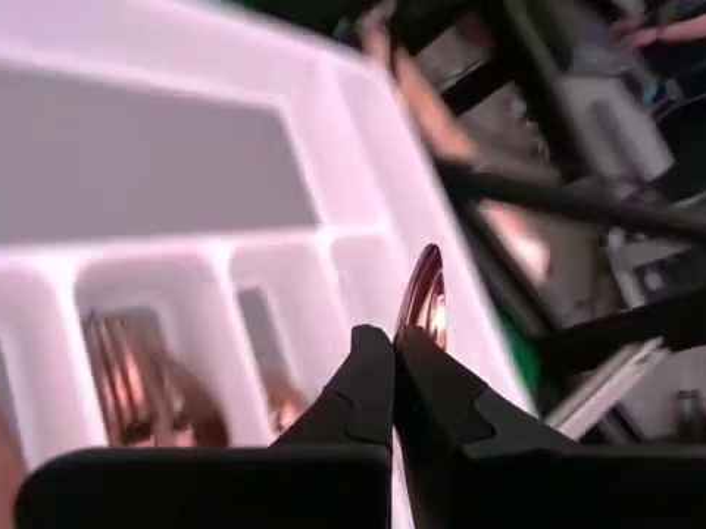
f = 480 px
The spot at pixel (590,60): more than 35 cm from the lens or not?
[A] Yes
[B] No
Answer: [A]
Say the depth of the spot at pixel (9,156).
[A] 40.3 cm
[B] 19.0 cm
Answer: [B]
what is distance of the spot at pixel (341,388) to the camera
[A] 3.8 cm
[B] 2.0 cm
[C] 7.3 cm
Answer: [C]
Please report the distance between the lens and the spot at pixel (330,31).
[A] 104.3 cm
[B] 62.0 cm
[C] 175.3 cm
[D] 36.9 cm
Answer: [D]
